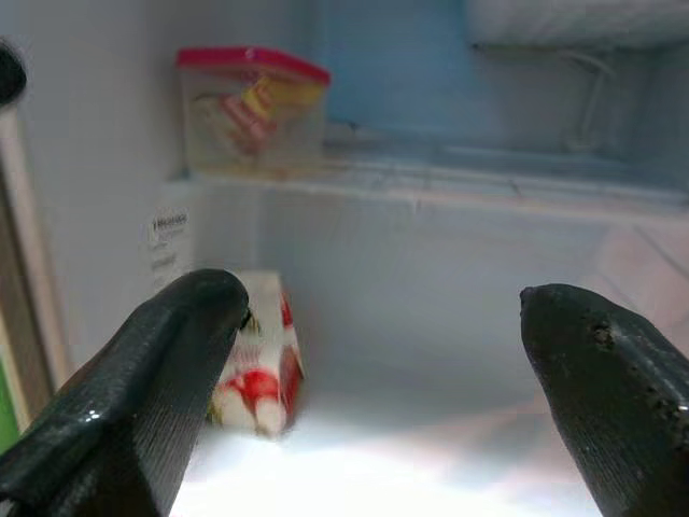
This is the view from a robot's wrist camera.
Could you check if the spot at (221, 427) is closer to the camera than 20 cm?
No
Compare the depth of the spot at (298, 333) and the red-lidded tub @ (250, 105); which is closer to the camera?
The red-lidded tub @ (250, 105)
which one closer to camera, the spot at (184, 187) or the spot at (233, 302)?
The spot at (233, 302)
Is the spot at (588, 477) less than 4 cm from the camera?
No
What's the camera depth reading for the spot at (43, 249) (cm)?
21.3 cm
